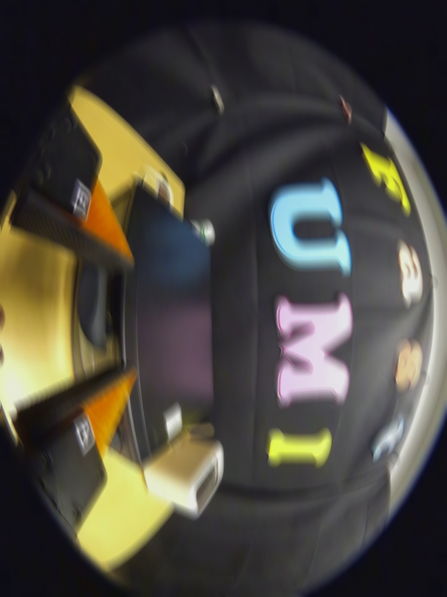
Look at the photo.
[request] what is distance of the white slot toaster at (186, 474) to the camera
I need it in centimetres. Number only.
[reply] 32.2
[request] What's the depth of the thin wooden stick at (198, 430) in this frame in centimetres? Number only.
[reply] 43.7
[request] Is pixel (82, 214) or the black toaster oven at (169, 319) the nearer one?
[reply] pixel (82, 214)
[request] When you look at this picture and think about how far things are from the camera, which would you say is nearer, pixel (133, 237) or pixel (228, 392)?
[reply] pixel (133, 237)
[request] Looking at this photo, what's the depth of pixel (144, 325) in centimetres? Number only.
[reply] 19.0
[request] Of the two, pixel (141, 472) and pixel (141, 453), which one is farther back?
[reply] pixel (141, 472)
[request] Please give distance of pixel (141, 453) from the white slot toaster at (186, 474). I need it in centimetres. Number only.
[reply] 29.4
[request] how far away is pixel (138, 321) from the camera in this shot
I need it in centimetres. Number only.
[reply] 18.2
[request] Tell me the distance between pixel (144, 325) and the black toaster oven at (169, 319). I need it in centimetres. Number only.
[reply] 5.0
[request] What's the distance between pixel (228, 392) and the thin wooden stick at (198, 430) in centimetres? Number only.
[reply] 28.3
